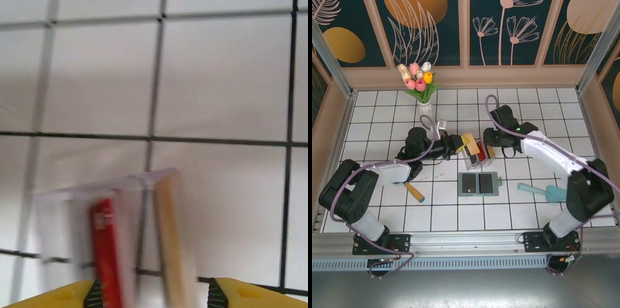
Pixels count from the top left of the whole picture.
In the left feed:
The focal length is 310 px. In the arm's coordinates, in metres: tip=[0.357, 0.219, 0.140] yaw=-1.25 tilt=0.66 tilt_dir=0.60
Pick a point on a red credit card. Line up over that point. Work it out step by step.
Red credit card: at (108, 280)
Spot straight below the gripper: (191, 259)
Error right in the picture ≈ -0.047 m
Error up in the picture ≈ -0.009 m
Picture right, in the arm's axes = (cos(yaw), sin(yaw)) = (cos(-1.25), sin(-1.25)) = (0.315, -0.949)
Picture up, in the arm's axes = (-sin(yaw), cos(yaw)) = (0.949, 0.315)
Move = error right × picture right + error up × picture up = -0.047 × (0.315, -0.949) + (-0.009) × (0.949, 0.315) = (-0.023, 0.042) m
New position = tip + move = (0.357, 0.219) + (-0.023, 0.042) = (0.334, 0.261) m
Length of the move = √((-0.023)² + 0.042²) = 0.048 m
Lined up to begin with (within 0.02 m)? 0.048 ≥ 0.02, so no
